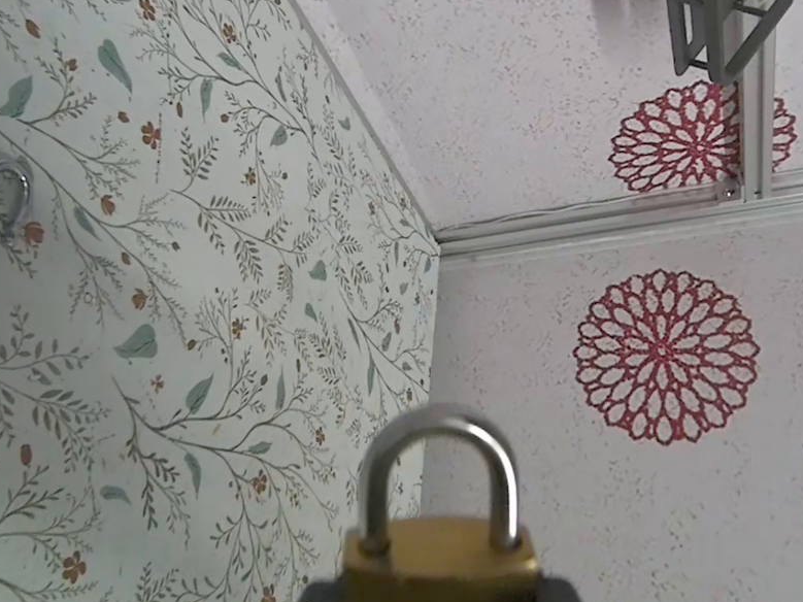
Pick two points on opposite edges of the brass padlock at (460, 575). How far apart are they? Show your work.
Actual size: about 2.4 cm
Edge pixels: (345, 568), (536, 581)
Size in pixels = sqrt((536 - 345)^2 + (581 - 568)^2) = 191 px
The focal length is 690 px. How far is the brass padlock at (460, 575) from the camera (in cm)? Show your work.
Distance = focal length * actual size / size in pixels = 690 * 2.4 / 191 = 8.7 cm
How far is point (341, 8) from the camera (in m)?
0.72
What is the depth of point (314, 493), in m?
0.57
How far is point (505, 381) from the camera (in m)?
0.87
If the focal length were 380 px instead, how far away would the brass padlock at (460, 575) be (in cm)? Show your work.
Distance = focal length * actual size / size in pixels = 380 * 2.4 / 191 = 4.8 cm
